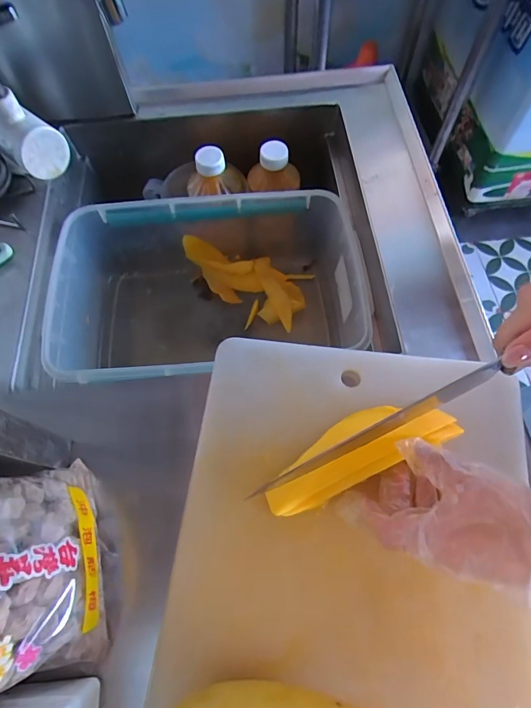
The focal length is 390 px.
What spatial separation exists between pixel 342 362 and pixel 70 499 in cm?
26.4

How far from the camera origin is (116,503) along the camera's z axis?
0.355 metres

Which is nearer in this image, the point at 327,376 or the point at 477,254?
the point at 327,376

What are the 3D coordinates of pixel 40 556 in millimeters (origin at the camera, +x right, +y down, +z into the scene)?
(-145, 131, 250)

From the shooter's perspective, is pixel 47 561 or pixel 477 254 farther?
pixel 477 254

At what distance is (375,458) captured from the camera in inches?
12.46

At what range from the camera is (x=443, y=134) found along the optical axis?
133.1 cm

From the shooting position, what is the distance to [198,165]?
552mm

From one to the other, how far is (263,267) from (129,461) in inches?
14.30

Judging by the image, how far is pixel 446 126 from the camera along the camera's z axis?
1.318 m

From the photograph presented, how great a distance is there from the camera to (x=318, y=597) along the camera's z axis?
30.4cm

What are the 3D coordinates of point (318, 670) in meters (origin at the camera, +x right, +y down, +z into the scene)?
(0.039, 0.232, 0.284)

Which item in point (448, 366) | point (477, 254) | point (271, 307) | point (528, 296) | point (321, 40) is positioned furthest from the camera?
point (477, 254)

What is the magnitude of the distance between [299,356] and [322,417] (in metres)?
0.067

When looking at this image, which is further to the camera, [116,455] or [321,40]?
[321,40]

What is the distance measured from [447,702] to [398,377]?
9.64 inches

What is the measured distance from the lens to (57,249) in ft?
1.583

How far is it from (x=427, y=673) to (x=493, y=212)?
1.593 meters

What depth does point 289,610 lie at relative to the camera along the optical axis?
0.986 feet

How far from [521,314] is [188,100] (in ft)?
1.824

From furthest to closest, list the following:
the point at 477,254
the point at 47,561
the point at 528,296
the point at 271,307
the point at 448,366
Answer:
the point at 477,254
the point at 271,307
the point at 448,366
the point at 528,296
the point at 47,561

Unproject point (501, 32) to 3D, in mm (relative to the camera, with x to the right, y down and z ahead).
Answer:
(646, -881, 1062)

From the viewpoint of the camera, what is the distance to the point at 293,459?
1.117ft
